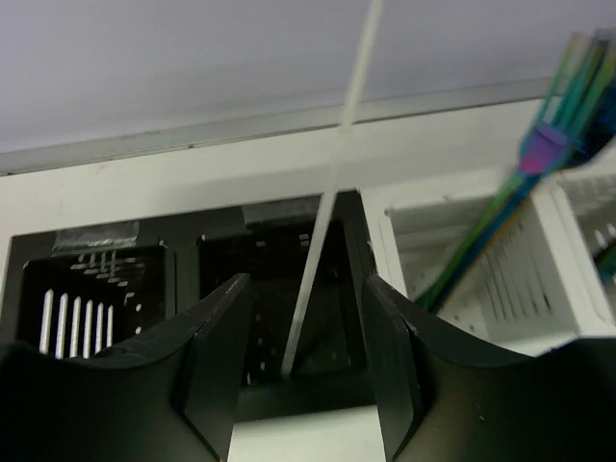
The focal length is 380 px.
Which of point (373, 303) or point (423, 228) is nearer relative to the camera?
point (373, 303)

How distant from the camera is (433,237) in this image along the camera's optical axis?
0.236 m

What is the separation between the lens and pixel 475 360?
64 mm

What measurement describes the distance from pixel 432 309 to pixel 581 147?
0.116m

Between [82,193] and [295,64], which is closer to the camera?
[295,64]

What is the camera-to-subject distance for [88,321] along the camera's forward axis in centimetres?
23.6

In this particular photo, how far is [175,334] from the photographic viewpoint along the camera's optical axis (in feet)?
0.284

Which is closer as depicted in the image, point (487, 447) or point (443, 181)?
point (487, 447)

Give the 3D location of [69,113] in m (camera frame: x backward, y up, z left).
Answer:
(-0.350, 0.108, 0.219)

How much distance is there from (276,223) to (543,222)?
133mm

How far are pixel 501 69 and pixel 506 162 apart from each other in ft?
0.324

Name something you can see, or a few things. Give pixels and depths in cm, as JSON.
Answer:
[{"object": "white chopstick", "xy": [323, 232], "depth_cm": 19.6}, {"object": "iridescent fork", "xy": [540, 153], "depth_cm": 17.8}, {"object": "black caddy", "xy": [183, 261], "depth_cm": 19.1}, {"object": "white caddy", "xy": [569, 279], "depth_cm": 17.8}]

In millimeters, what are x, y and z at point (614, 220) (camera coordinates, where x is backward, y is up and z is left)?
(-243, 5, -201)

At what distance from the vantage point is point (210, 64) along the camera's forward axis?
0.317 meters

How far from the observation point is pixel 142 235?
19.7 cm

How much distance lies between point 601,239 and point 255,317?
25.3 centimetres

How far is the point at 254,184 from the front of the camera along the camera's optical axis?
347 mm

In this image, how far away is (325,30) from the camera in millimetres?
299
